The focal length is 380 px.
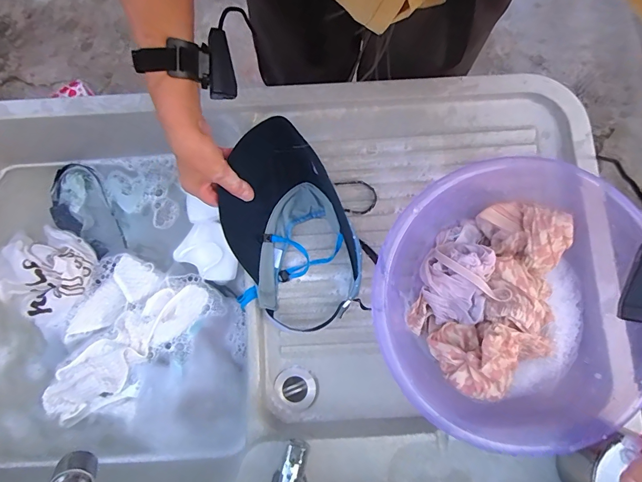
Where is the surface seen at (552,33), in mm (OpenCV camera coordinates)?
(863, -771, 1403)

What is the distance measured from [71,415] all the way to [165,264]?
27.3cm

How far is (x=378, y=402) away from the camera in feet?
1.708

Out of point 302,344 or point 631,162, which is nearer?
point 302,344

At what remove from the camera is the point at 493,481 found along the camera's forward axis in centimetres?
44.4

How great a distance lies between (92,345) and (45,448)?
171 mm

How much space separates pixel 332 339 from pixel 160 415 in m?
0.308

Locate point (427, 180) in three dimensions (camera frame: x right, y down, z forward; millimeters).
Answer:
(151, -86, 539)

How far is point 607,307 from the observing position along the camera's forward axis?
46.9cm

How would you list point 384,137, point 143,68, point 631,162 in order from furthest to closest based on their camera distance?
point 631,162
point 384,137
point 143,68

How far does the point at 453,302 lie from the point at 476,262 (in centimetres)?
6.1

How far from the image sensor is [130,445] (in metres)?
0.597

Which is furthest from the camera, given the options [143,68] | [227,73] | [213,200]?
[213,200]

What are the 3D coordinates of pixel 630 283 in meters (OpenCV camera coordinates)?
(0.260, 0.036, 0.315)

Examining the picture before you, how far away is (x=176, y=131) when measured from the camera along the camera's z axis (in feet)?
1.384

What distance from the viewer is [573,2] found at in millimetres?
1385

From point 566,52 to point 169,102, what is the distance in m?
1.489

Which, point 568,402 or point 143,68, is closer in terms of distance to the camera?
point 143,68

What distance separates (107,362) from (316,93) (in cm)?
52.3

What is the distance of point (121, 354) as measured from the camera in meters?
0.608

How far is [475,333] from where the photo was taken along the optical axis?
1.495 feet

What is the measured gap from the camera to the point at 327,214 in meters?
0.535
